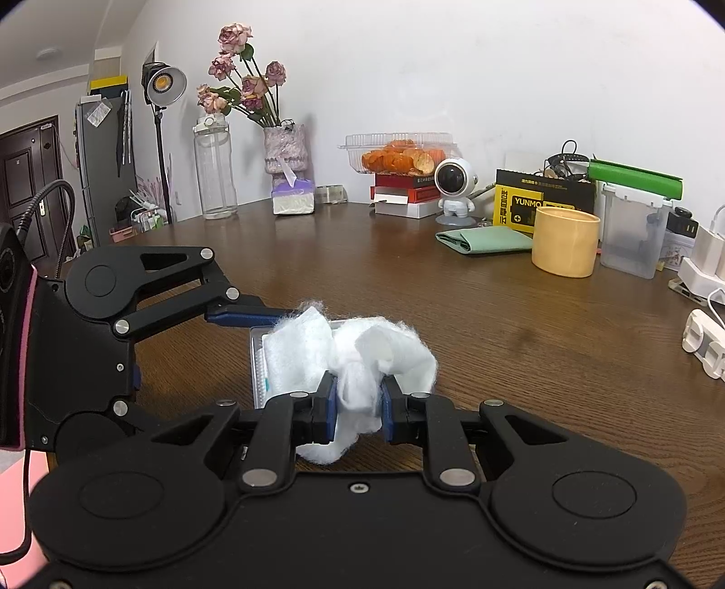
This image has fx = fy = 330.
Please tell me the depth of the surface at (209,394) as seen from the camera. Roughly is fine.

217 mm.

Depth reading at the surface at (331,153)? Roughly is fine.

927 mm.

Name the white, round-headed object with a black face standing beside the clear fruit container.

A small security camera

is the folded green cloth @ (485,239) more distant from the lens than the surface at (591,401)
Return a boolean.

True

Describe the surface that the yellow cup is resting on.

It is resting on a dark brown wooden tabletop.

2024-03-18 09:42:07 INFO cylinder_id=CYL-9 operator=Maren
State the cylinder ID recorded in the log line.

The cylinder ID recorded is CYL-9.

Is it more than 1300 mm from the camera to the vase @ (287,147)? Return a boolean.

False

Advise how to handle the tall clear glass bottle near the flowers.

Grip gently and keep it upright

